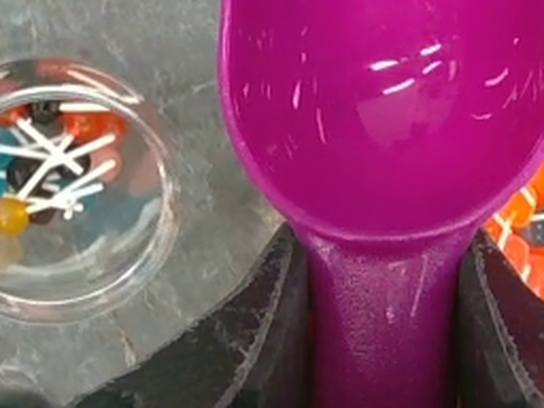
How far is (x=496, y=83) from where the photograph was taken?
13.0 centimetres

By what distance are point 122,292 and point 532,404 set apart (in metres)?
0.187

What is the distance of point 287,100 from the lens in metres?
0.137

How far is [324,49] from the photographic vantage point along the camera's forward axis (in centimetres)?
13.8

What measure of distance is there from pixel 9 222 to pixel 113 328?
7.1cm

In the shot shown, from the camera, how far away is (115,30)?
341 millimetres

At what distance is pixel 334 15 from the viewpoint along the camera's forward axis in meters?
0.138

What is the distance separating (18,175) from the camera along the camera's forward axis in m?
0.321

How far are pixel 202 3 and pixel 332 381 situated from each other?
252mm

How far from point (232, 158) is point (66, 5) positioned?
0.303 feet

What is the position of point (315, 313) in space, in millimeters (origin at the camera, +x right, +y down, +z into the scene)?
(7, 16, 127)

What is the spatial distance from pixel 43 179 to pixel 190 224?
0.070 meters

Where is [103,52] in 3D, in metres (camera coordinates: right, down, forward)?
(-0.067, -0.061, 0.342)

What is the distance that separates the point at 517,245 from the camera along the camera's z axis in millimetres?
415

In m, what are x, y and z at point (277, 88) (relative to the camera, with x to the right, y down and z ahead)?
(0.001, -0.019, 0.137)

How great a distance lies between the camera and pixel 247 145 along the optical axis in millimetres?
135

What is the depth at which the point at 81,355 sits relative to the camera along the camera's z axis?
0.369 meters
